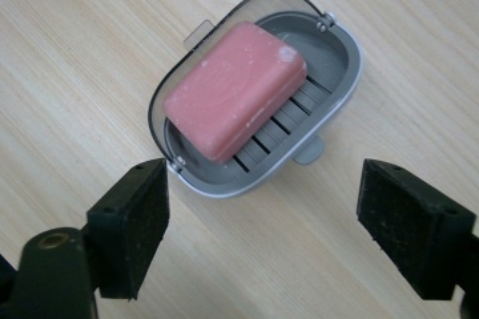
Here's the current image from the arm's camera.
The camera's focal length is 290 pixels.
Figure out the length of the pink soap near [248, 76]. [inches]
2.9 inches.
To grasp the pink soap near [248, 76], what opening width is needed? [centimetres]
5.1 centimetres.
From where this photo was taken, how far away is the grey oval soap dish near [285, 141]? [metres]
0.172 metres.
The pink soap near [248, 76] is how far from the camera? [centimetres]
15.9 centimetres.
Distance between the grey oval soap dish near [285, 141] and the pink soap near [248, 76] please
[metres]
0.044 metres.
